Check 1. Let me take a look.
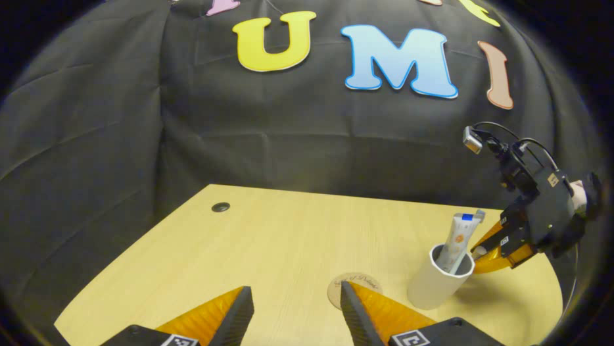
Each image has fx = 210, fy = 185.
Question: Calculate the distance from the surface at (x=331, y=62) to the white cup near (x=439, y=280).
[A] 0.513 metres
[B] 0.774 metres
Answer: B

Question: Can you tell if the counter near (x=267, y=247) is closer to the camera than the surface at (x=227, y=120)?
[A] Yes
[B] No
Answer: A

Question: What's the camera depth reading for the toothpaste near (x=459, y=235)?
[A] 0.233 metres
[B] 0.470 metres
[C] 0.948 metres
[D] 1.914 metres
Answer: A

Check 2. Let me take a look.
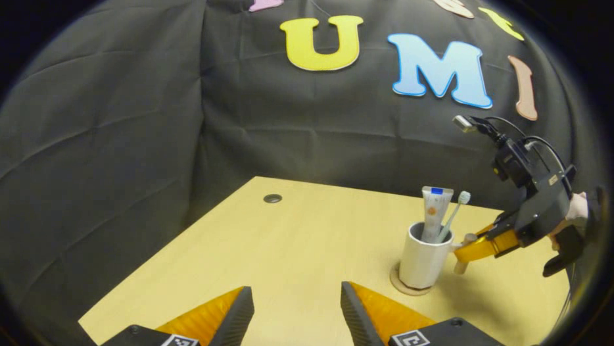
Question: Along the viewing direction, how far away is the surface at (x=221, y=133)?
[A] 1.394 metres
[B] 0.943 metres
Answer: B

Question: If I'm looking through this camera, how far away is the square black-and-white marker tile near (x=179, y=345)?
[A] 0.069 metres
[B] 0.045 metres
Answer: B

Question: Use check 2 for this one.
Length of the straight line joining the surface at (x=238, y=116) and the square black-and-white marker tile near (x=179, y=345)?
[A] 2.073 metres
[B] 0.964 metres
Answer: B

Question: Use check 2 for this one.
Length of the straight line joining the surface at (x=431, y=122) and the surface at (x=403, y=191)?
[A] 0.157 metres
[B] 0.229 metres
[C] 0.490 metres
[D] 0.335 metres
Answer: D

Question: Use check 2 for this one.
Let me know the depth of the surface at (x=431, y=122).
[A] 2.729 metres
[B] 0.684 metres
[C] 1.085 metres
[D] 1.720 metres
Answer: B

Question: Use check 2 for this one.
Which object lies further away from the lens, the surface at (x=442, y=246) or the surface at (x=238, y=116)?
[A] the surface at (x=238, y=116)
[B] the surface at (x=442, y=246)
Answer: A

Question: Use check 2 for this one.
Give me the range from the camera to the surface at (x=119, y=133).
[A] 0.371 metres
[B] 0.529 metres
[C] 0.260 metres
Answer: B

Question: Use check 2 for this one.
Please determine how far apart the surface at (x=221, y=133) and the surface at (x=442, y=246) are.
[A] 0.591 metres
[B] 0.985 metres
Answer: B

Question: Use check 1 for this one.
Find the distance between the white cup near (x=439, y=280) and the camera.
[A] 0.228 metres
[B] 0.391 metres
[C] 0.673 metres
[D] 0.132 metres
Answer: A

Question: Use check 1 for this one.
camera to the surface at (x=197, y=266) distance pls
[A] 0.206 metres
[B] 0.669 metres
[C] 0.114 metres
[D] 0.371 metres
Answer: D

